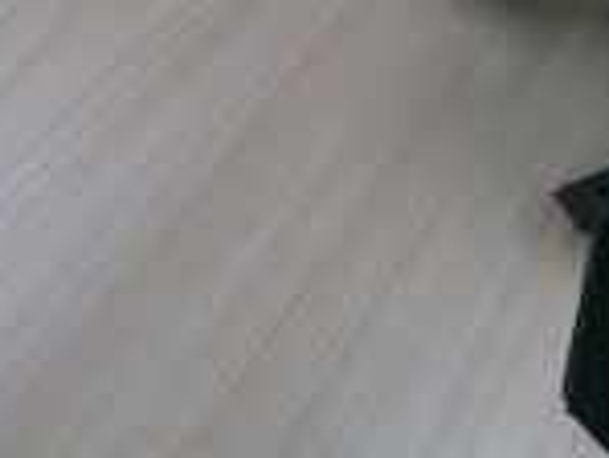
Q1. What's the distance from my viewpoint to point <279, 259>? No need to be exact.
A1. That's 0.24 m.

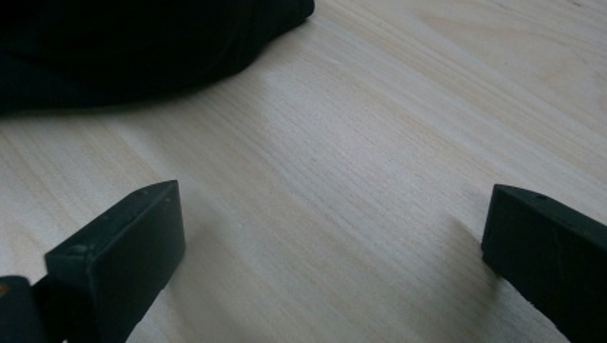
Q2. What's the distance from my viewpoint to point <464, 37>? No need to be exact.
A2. That's 0.14 m.

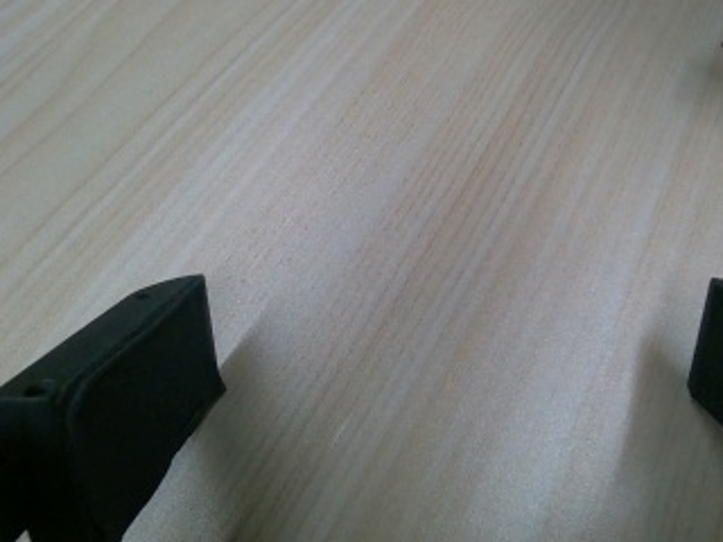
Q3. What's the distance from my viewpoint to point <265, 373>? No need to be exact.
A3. That's 0.10 m.

